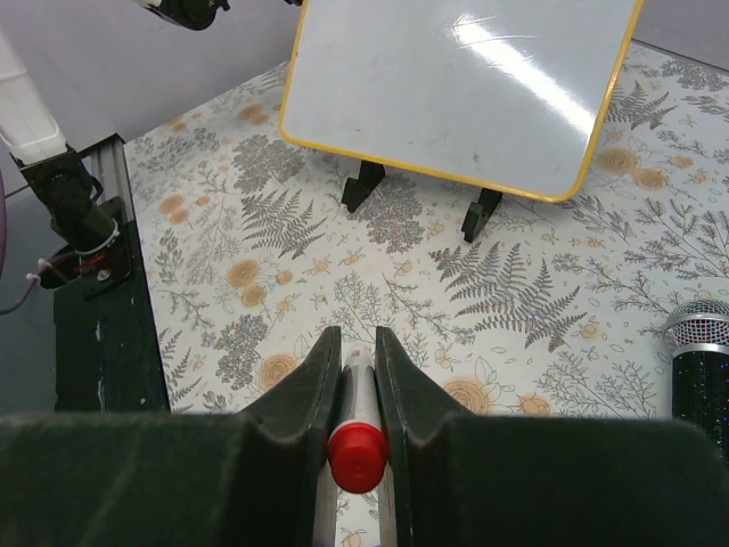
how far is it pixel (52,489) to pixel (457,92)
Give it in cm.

46.9 cm.

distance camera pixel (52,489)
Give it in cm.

3.1 cm.

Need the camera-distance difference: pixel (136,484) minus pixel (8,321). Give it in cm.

-55.2 cm.

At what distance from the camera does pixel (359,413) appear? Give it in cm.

8.5 cm.

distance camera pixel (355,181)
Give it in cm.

51.8 cm.

